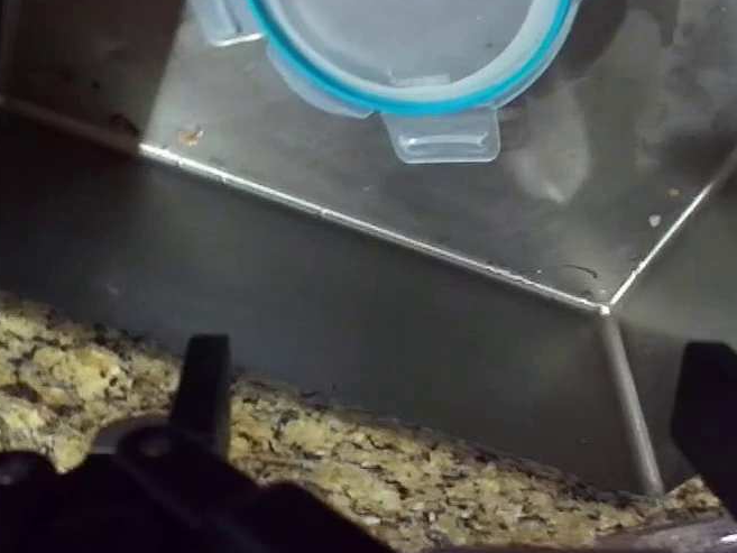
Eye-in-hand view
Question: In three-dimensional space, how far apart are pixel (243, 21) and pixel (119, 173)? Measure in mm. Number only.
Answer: 109

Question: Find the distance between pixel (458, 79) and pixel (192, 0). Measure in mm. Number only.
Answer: 140

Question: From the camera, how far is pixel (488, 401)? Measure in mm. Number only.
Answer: 427

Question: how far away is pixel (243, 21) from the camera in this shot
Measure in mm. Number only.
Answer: 413

